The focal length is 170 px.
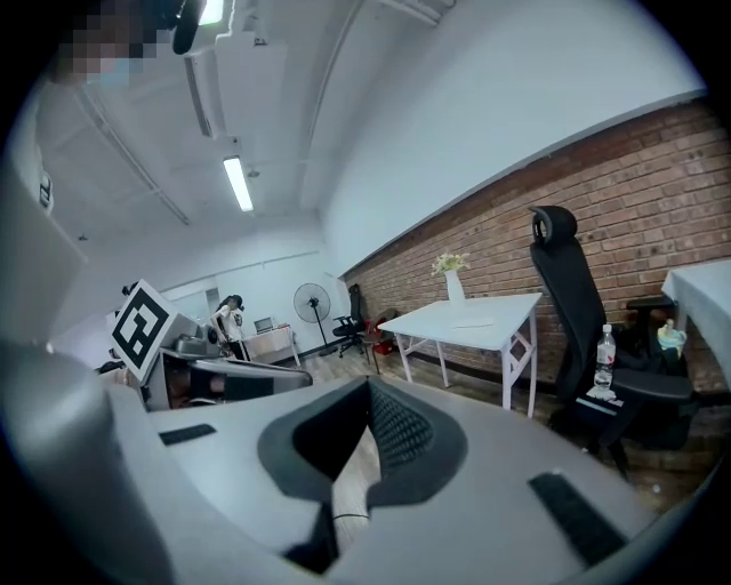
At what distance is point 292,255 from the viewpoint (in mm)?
3590

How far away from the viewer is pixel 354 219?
2.354 metres

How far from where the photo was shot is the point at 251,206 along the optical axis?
246.6 centimetres

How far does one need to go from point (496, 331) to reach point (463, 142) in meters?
1.127

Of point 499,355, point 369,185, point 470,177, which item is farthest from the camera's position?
point 369,185

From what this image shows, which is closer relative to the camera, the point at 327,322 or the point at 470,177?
the point at 470,177

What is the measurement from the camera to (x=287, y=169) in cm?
232.3

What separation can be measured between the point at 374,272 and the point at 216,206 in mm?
3551

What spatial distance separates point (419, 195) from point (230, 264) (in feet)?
12.494

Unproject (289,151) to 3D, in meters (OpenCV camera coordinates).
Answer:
(-1.131, -2.049, 1.975)

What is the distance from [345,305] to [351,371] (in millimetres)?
1698

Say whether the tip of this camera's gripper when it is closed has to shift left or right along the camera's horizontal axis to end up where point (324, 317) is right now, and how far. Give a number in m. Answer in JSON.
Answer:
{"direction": "left", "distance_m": 0.874}

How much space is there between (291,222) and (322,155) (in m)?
1.828

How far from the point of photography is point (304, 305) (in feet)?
11.073

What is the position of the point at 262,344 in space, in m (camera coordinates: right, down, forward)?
(-1.911, 0.949, 2.789)

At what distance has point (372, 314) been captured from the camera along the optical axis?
296.0 centimetres

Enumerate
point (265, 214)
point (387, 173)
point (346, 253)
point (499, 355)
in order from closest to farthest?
point (499, 355), point (387, 173), point (346, 253), point (265, 214)

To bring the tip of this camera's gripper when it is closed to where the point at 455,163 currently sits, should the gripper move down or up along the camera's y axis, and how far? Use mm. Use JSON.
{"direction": "up", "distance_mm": 894}

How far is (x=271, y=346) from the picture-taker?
285.1cm

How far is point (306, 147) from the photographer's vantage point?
6.601 ft

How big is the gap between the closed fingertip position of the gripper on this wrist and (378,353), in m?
2.686

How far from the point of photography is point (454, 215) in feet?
3.896

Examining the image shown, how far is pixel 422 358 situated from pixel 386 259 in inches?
52.09

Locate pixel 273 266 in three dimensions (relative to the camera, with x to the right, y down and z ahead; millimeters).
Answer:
(-2010, -547, 3417)

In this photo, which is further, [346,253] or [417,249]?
[346,253]

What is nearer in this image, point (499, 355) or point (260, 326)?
point (499, 355)

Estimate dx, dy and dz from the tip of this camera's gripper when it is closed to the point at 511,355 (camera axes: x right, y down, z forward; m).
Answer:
(0.596, 0.208, 0.458)
